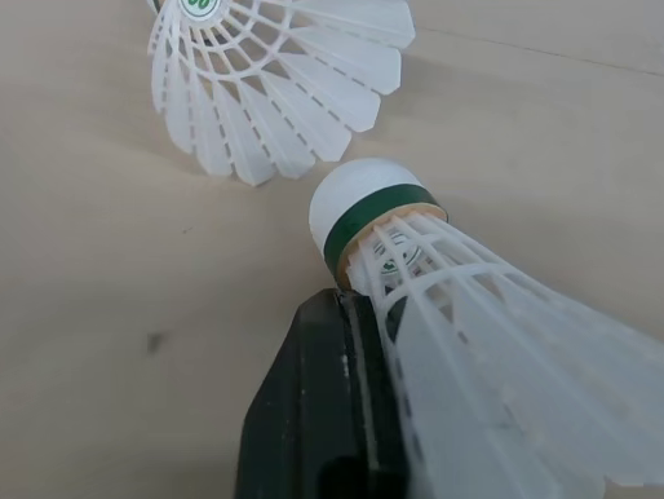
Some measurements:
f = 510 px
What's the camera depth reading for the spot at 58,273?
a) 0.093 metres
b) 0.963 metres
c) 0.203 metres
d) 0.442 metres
a

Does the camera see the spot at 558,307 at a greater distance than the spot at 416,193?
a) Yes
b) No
b

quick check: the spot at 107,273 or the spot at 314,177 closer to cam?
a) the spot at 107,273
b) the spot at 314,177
a

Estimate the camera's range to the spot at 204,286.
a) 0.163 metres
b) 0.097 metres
b

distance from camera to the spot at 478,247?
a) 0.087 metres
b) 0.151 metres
a

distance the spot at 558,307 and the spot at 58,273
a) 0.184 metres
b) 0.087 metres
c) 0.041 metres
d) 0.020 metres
b

